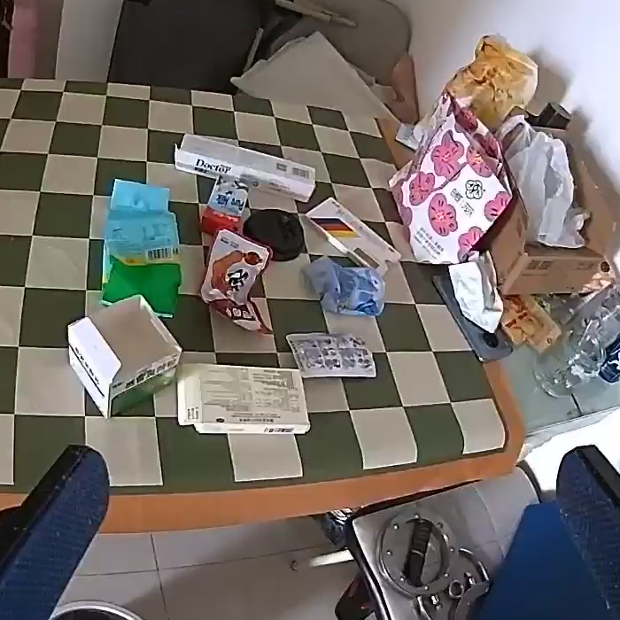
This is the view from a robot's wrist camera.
### To push the cardboard box at 557,238 off the nearer of the photo's left and right edges, which side of it do I poke, left or right?
left

### Working rightmost-first in the camera view, which should be grasped before the other, the crumpled blue glove at 346,285 or the red snack wrapper at 234,278?
the crumpled blue glove

